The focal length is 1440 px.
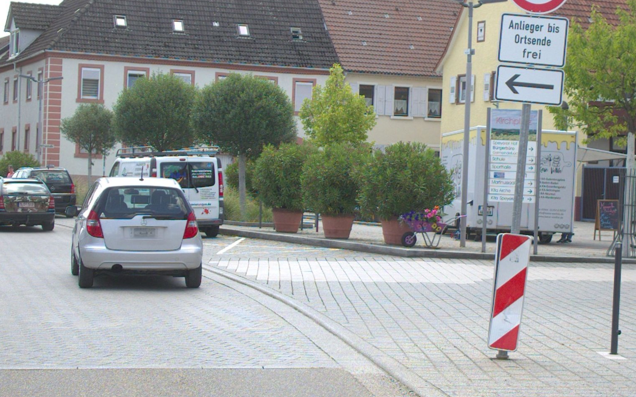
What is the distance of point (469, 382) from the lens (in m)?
11.1

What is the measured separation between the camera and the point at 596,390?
35.1 ft

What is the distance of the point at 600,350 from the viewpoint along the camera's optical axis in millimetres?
13469

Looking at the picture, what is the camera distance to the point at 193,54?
71045 millimetres

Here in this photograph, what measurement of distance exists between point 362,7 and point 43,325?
62.8m

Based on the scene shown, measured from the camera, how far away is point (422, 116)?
2946 inches

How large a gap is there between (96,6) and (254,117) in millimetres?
35160

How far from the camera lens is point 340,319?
16.1 m

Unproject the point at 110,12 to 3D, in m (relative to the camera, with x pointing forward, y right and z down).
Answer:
(71.58, -10.31, -9.21)

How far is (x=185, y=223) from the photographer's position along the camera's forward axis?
1999 centimetres

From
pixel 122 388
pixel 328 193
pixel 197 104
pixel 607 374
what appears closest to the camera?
pixel 122 388

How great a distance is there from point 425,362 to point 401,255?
1572 cm

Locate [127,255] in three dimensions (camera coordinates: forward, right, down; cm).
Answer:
(1981, -263, 78)

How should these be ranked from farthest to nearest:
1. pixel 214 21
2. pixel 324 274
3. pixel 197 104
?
pixel 214 21
pixel 197 104
pixel 324 274

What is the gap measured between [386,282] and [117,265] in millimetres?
4452

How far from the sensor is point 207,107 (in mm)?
41801

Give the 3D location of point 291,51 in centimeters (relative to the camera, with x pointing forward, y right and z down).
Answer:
(7291, -134, -741)

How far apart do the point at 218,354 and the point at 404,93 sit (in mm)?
62026

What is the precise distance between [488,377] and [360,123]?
48.8m

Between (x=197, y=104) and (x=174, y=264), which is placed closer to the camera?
(x=174, y=264)

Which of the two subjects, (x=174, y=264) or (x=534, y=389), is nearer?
(x=534, y=389)

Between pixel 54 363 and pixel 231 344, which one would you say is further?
pixel 231 344

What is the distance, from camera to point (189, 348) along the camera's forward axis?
521 inches
